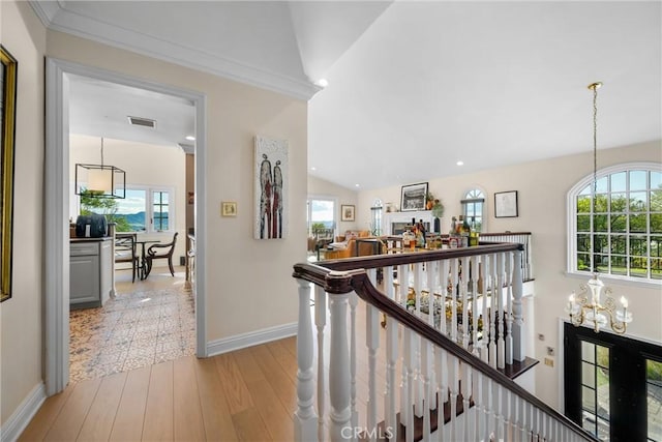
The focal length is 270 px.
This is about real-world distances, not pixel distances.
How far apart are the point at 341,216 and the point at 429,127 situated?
5477 mm

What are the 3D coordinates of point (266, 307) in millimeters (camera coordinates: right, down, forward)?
(-571, 767, 2373)

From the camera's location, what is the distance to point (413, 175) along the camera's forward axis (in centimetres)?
743

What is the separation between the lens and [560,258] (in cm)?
496

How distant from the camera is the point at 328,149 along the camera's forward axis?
696cm

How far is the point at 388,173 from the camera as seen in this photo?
25.1 feet

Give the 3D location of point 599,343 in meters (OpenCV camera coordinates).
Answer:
(4.54, 2.06, 4.54)

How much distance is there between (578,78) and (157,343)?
5.29 m

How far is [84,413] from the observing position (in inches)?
58.2

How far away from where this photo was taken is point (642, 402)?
405cm

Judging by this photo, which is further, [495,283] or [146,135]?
[146,135]

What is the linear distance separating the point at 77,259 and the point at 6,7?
2730mm

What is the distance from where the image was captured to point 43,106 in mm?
1592

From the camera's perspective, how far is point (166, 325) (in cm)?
271

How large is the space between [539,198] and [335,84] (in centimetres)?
448

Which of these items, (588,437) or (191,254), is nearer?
(588,437)

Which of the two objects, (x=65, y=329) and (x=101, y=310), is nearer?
(x=65, y=329)

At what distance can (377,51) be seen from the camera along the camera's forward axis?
3369 mm

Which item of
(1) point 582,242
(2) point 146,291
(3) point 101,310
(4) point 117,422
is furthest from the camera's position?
(1) point 582,242

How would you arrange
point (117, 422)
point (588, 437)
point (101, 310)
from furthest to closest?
1. point (101, 310)
2. point (588, 437)
3. point (117, 422)

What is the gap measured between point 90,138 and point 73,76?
584 centimetres

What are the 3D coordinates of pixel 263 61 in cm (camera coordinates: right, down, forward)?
(-58, -136, 230)

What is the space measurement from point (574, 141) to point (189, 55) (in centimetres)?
567
